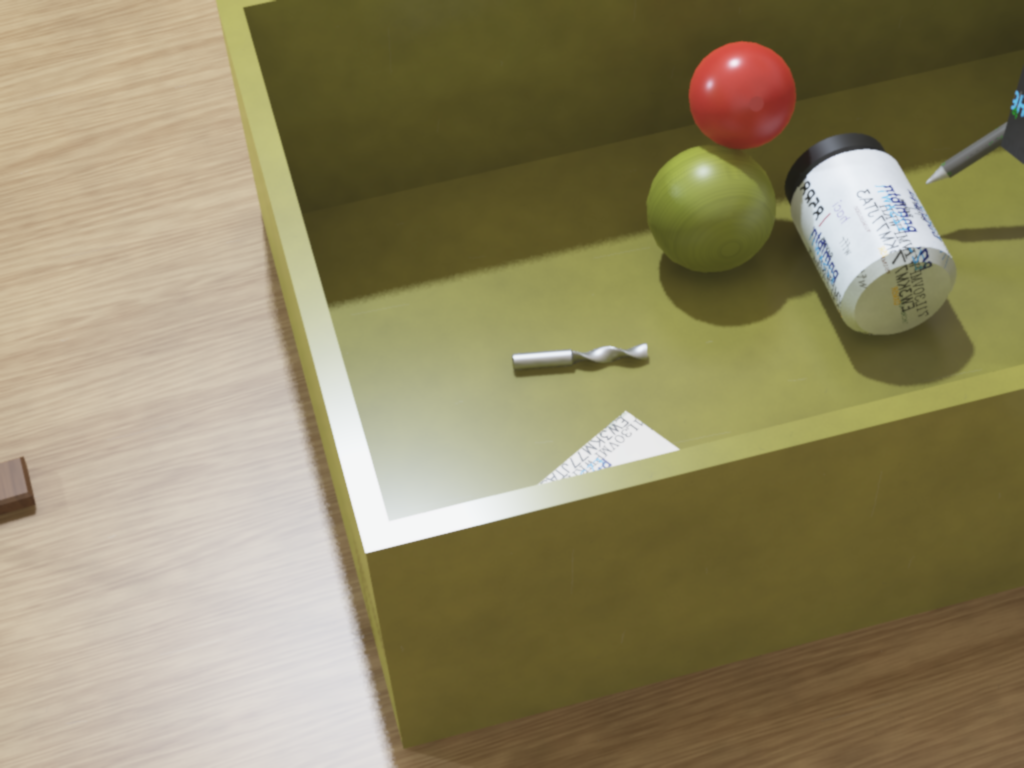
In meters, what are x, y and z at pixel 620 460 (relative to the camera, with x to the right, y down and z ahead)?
(0.058, 0.041, 1.094)

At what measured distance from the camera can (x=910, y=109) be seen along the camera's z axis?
1.30 m

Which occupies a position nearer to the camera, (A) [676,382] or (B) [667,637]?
(B) [667,637]

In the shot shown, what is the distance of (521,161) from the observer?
4.214ft

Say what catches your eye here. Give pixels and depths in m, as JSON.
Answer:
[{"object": "jar", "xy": [868, 235], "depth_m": 1.137}]

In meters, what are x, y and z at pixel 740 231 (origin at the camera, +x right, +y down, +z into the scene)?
(0.131, -0.088, 1.169)

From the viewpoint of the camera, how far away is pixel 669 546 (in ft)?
3.12

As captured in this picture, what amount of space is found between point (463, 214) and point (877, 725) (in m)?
0.42

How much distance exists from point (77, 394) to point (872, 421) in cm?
49.3

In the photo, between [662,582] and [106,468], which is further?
[106,468]

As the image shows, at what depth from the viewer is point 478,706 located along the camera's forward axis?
3.319ft

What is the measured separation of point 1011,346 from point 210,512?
464 millimetres

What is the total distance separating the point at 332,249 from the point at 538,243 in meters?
0.13

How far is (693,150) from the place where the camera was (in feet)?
3.88

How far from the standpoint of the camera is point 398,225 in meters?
1.26

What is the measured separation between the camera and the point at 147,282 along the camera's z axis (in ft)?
4.08

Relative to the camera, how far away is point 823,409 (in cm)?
114.4

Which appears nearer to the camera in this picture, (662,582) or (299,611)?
(662,582)
